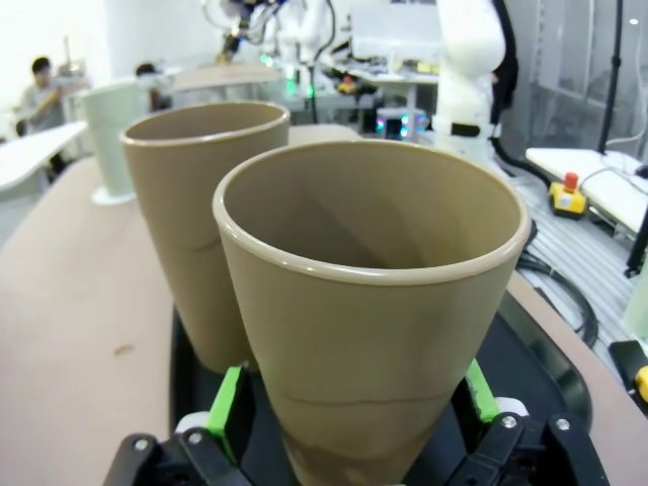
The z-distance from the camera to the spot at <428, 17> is 179.0 centimetres.
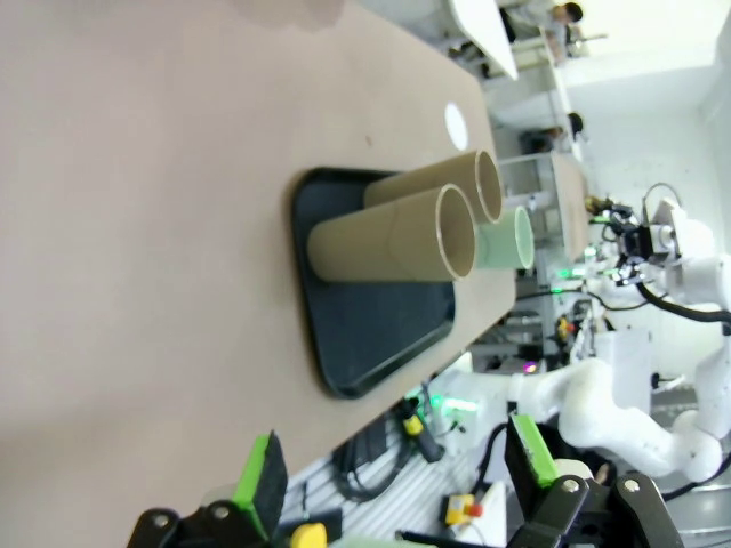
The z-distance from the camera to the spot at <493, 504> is 105.5 centimetres.
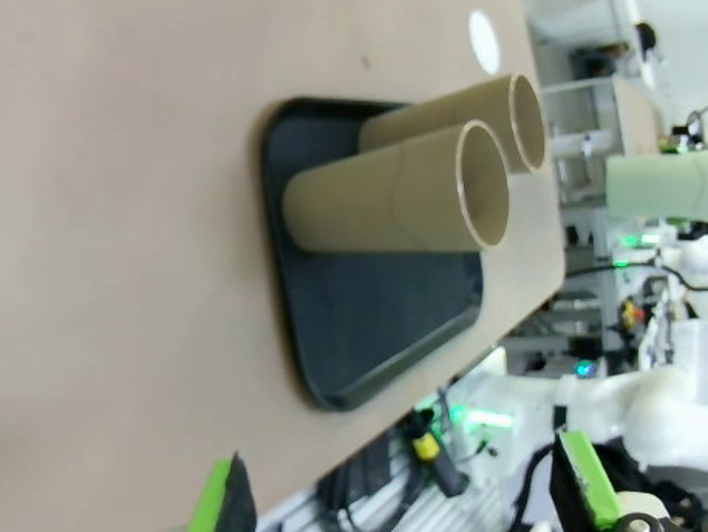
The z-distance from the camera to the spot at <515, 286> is 80.6 centimetres.
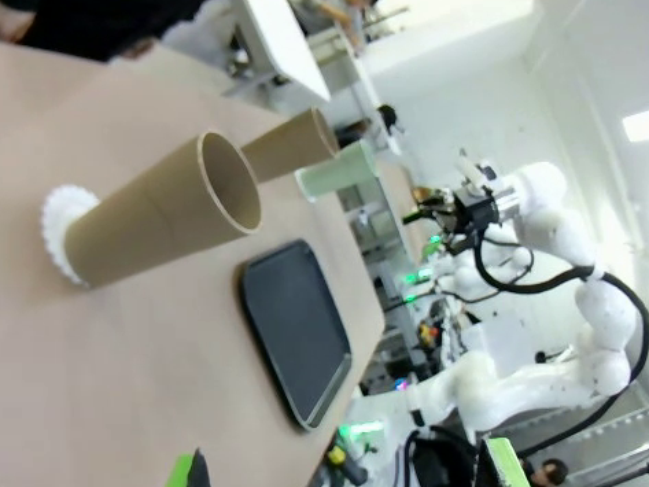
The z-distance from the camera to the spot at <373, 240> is 330.7 centimetres.
